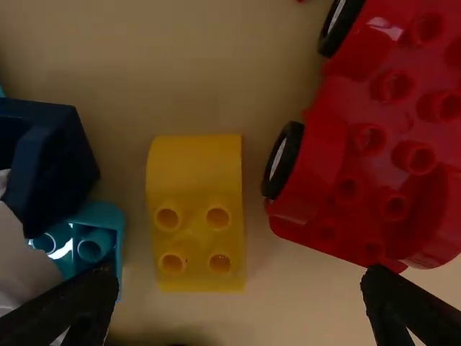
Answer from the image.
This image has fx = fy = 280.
Going left to right through the image, is the dark blue block at <45, 149> the first of the dark blue block at <45, 149> and the yellow curved block at <194, 171> you would count? Answer: yes
Wedging a spacer between the yellow curved block at <194, 171> and the dark blue block at <45, 149>, should it be placed just right or left of the yellow curved block at <194, 171> in the image? Answer: left
